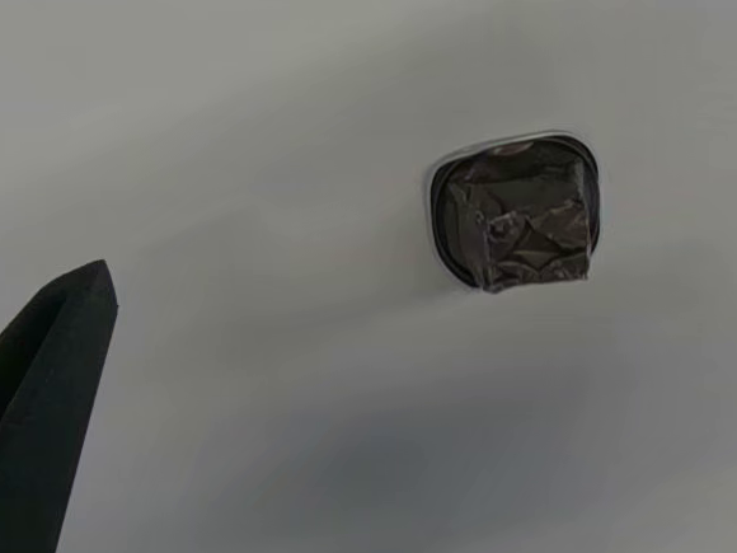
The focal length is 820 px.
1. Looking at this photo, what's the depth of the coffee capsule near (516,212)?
14.2 centimeters.
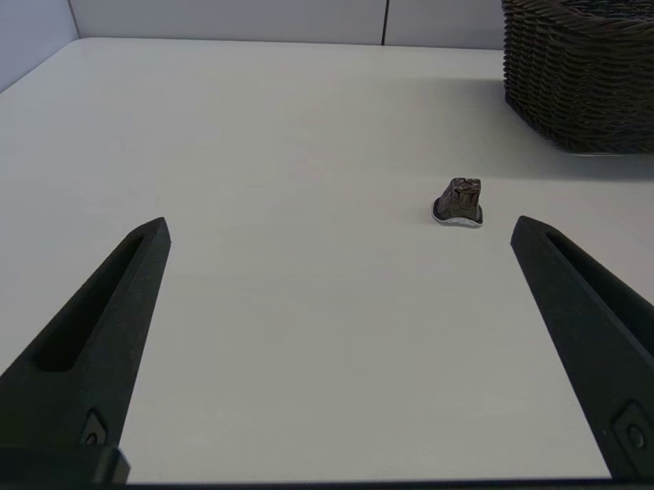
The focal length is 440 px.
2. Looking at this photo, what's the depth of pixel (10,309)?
22.6 centimeters.
